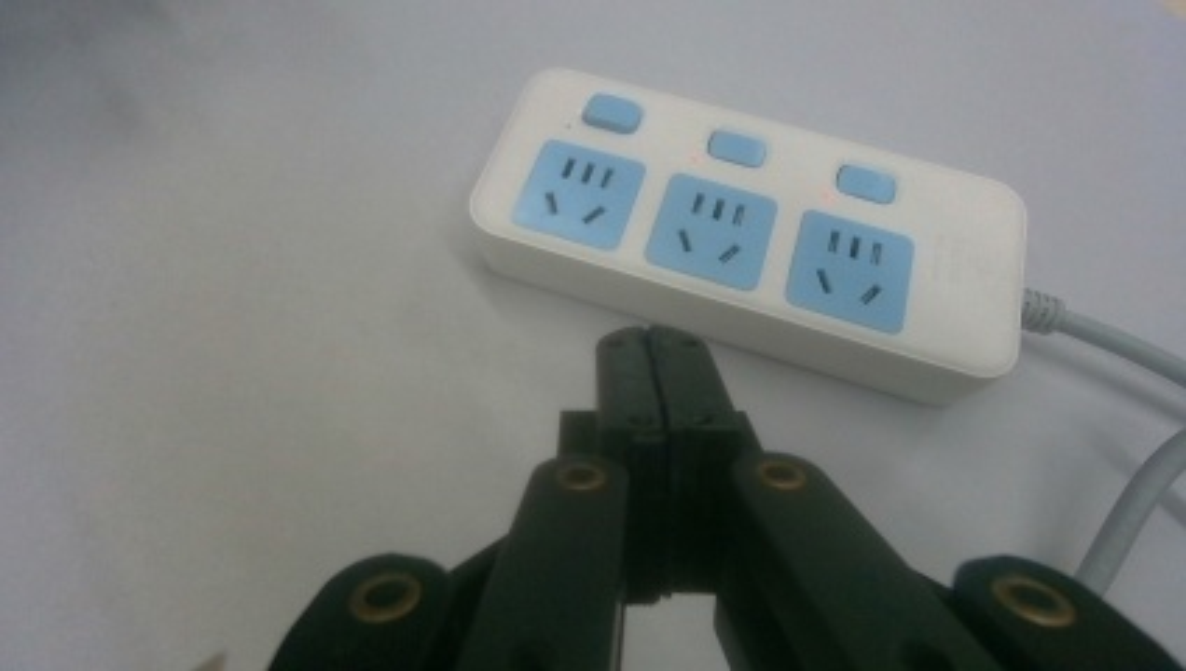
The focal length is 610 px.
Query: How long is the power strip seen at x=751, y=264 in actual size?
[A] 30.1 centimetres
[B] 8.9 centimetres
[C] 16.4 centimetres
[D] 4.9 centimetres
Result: C
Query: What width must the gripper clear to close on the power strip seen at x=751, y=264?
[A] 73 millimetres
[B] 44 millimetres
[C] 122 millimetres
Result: A
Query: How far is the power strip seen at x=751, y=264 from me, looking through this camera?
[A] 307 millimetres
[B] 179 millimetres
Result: B
